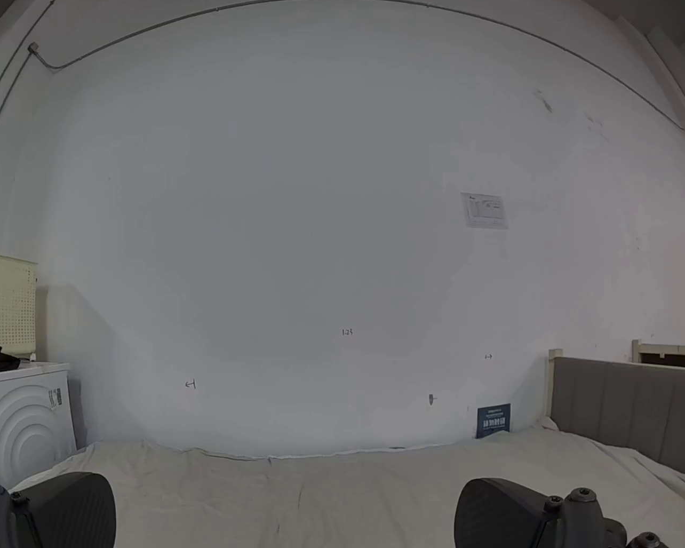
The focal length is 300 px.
### the spot at pixel [313, 139] further from lens than the spot at pixel [501, 443]
Write 1 for yes and 0 for no.
1

### Estimate depth: the spot at pixel [79, 392].
98.0 centimeters.

### How far from the camera would you say the spot at pixel [143, 426] is?
98.7 centimeters.

### Let me know the depth of the spot at pixel [528, 149].
142.0 centimeters.

